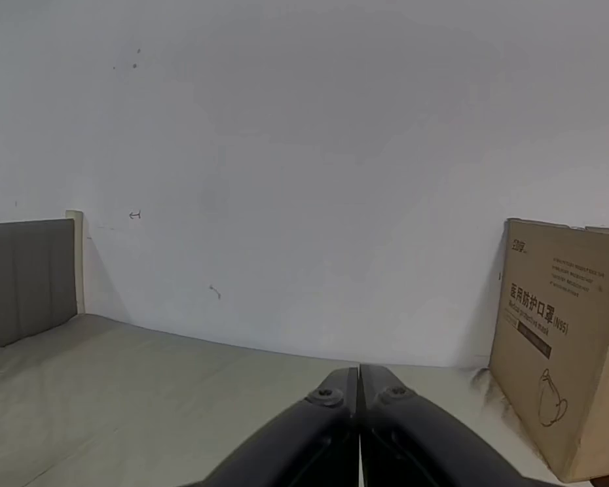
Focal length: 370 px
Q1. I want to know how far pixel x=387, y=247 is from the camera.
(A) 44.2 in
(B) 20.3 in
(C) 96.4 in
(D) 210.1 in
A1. A

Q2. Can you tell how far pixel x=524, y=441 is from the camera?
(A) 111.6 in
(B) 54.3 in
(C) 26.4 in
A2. C

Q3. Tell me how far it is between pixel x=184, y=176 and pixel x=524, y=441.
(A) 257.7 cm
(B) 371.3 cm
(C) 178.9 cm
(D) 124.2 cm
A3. D

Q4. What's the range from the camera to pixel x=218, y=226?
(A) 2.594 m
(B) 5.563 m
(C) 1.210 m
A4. C

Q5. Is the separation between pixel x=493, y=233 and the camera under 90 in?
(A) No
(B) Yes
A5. B

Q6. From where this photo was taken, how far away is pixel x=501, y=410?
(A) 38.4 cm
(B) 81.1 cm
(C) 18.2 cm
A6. B

